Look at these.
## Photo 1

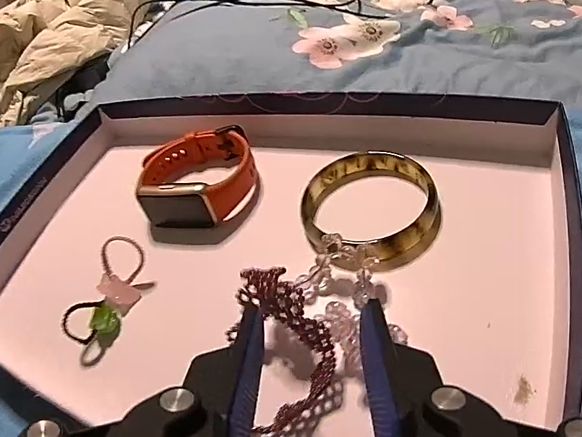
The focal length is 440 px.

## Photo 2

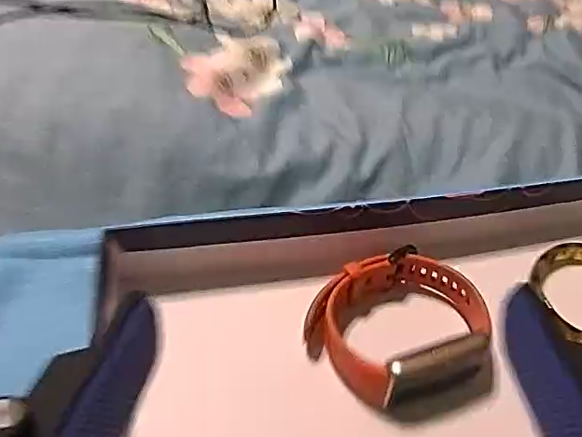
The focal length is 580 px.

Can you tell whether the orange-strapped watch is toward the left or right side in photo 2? right
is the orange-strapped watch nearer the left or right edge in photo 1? left
